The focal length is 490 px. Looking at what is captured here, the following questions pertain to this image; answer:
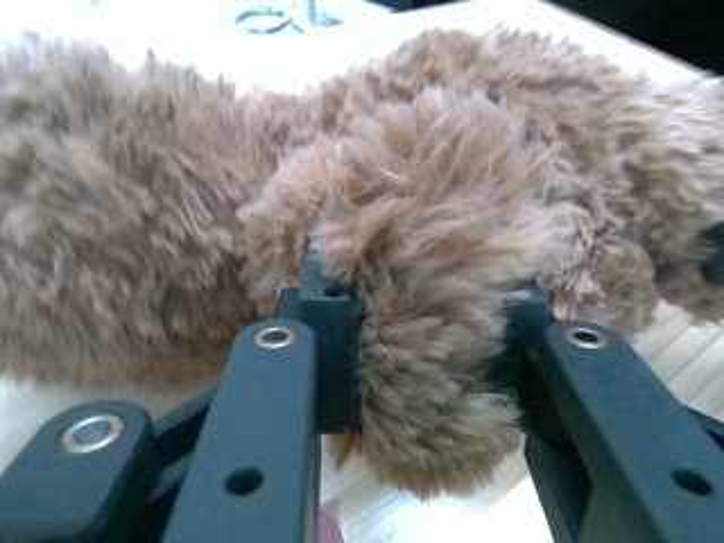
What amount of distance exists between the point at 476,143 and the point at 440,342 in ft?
0.142

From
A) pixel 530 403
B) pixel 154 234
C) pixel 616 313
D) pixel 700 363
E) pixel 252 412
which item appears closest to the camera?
pixel 252 412

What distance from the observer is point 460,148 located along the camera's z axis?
0.100 metres

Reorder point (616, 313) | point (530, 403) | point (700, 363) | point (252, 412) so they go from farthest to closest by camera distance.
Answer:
point (700, 363) > point (616, 313) > point (530, 403) > point (252, 412)

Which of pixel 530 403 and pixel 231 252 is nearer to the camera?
pixel 530 403

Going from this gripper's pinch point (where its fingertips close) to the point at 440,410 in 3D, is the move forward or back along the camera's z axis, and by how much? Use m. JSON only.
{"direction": "back", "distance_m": 0.023}

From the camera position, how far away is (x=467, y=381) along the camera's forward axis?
0.086m

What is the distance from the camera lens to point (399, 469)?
0.086m

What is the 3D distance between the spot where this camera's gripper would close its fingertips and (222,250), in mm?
42

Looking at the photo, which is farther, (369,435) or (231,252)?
(231,252)

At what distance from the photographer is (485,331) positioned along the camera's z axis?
0.274 feet

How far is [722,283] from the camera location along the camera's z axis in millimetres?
147

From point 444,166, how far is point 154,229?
0.224ft

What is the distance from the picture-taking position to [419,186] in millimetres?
97

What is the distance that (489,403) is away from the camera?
0.084 m

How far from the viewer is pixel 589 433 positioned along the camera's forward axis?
60mm

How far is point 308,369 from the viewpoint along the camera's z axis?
0.227 ft

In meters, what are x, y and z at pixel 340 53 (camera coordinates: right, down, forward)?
(-0.017, -0.179, 0.402)

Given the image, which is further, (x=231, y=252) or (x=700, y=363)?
(x=700, y=363)

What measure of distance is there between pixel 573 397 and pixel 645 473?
15 mm

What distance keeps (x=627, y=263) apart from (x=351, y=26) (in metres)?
0.384

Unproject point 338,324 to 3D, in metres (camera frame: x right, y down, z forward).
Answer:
(-0.004, 0.009, 0.085)

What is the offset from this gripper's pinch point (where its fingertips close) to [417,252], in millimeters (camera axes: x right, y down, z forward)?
(3, 1, -18)

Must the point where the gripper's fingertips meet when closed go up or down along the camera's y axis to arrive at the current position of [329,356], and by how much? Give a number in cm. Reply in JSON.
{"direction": "down", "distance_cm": 1.9}

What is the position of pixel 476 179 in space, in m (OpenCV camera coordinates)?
(0.023, -0.018, 0.098)

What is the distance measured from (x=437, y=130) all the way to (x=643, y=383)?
0.205ft

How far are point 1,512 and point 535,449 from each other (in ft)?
0.233
